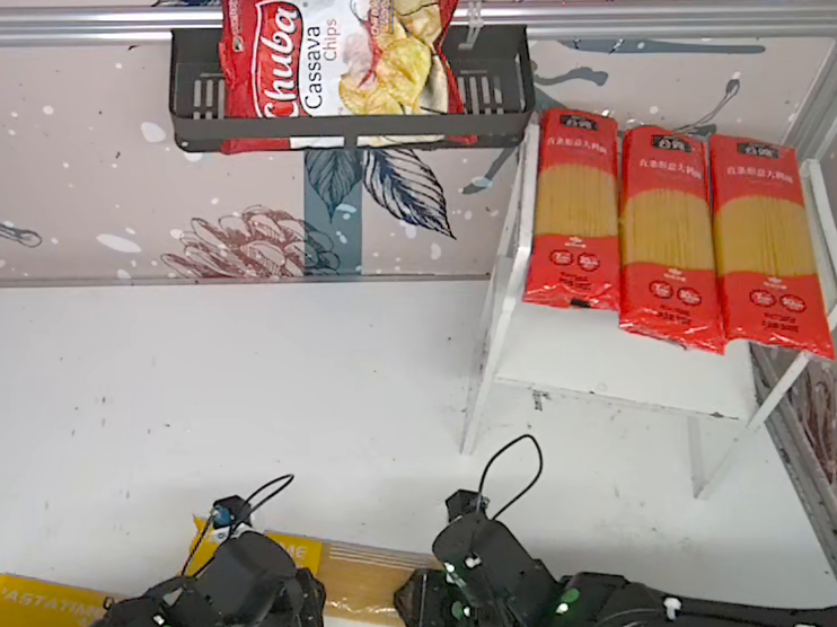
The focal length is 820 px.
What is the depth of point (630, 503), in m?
0.993
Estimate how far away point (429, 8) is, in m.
0.877
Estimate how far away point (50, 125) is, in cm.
108.0
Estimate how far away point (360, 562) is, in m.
0.927
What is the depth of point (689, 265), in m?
0.750
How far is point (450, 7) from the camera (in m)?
0.873
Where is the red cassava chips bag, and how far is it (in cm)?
(284, 49), 88.5 cm
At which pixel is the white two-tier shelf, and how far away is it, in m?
(725, 394), 0.901 m
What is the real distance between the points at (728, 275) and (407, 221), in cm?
53.0
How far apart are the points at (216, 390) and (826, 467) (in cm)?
80.5
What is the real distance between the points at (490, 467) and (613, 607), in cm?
13.7
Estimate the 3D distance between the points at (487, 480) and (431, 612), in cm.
18.7
